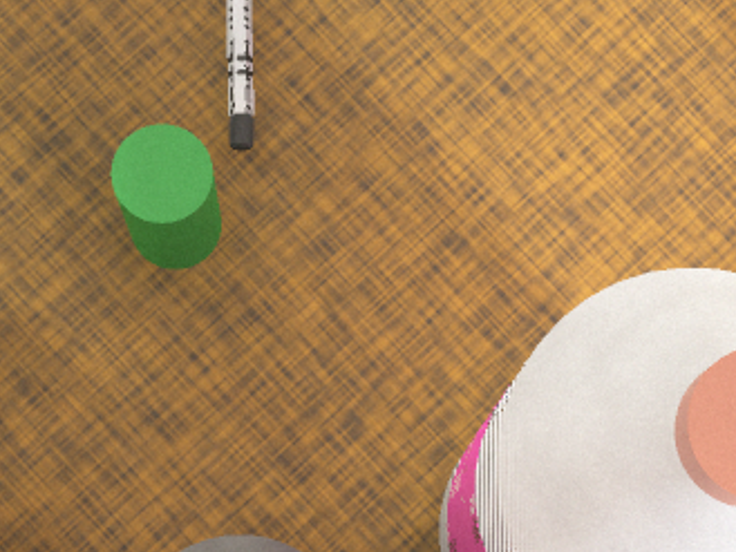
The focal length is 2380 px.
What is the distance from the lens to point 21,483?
2.461ft

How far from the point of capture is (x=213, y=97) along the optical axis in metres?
0.773

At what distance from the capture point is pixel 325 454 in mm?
754

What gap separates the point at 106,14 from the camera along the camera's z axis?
0.777 metres

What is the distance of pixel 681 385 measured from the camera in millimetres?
472

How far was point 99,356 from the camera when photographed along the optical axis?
0.758 meters

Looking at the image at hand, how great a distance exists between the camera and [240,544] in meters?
0.603
